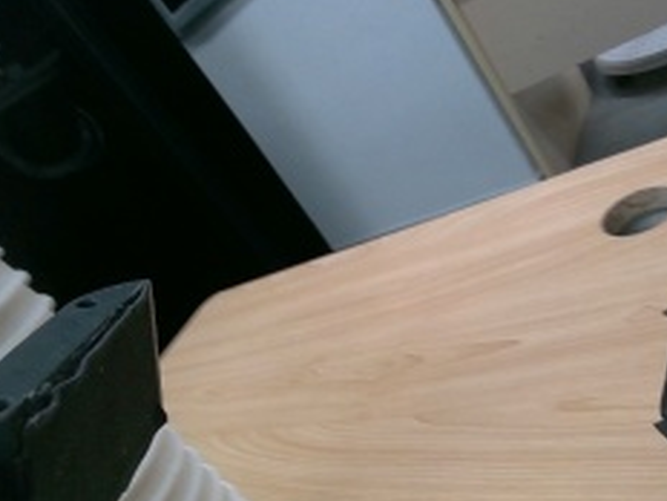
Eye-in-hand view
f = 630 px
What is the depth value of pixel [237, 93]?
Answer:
1.931 metres
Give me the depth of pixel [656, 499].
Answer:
0.237 metres
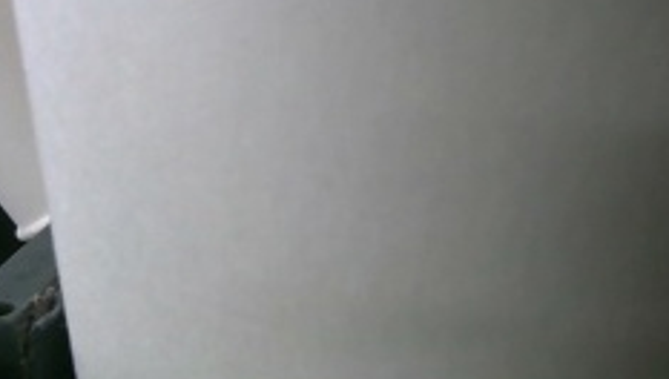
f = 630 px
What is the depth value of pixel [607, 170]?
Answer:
0.044 metres
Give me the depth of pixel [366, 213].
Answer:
0.047 metres
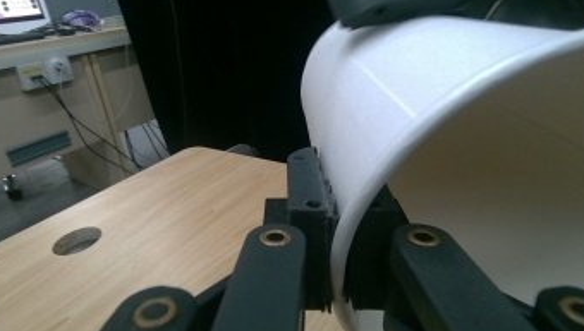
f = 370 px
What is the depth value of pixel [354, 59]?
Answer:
0.114 metres
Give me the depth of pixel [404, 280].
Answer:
0.069 metres
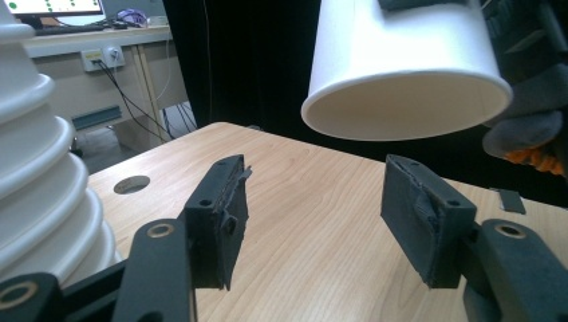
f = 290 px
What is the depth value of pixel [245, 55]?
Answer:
1.330 metres
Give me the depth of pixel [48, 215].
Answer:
0.075 metres
